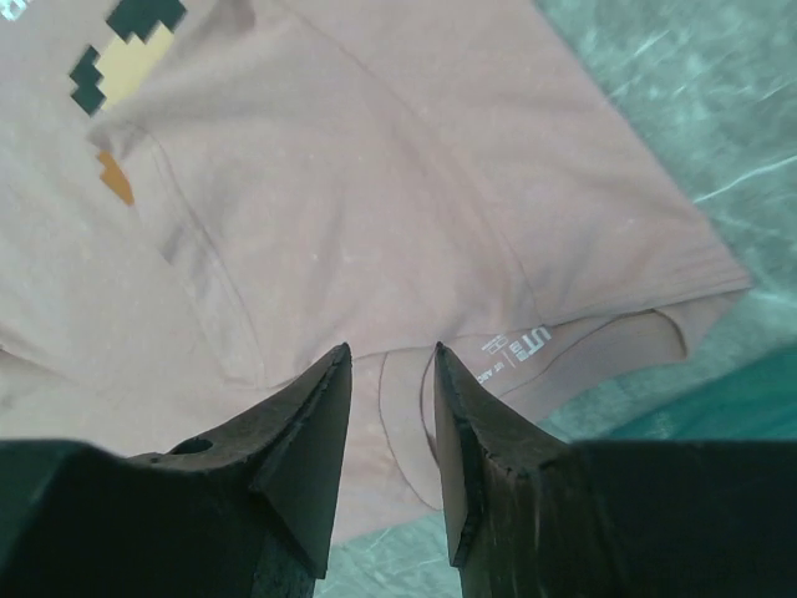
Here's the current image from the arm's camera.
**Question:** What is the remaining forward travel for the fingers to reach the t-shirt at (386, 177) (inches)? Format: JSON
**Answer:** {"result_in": 4.7}

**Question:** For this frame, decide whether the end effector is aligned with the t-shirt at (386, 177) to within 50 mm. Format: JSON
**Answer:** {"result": true}

